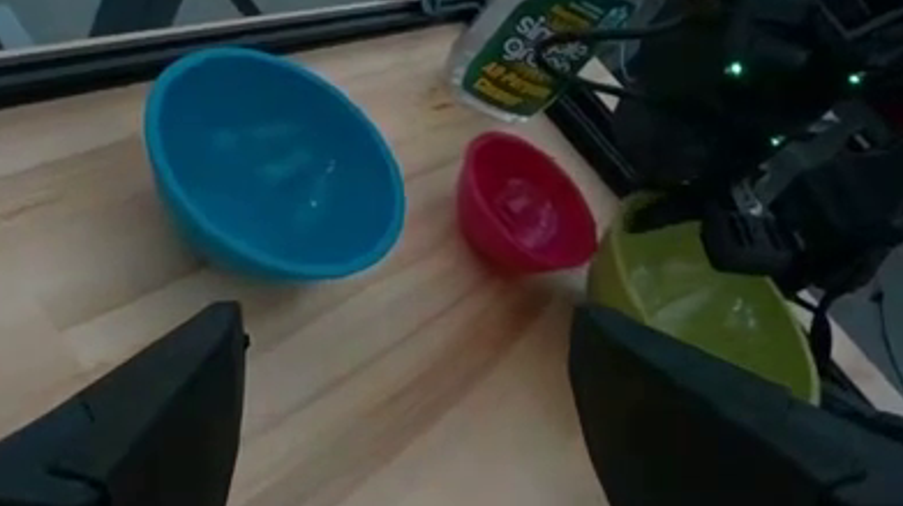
Whether the blue bowl at (x=273, y=160) is to the gripper's right.
no
Is the gripper going to be short of the blue bowl at (x=273, y=160) even after moving 0.56 m in the direction it points?
no
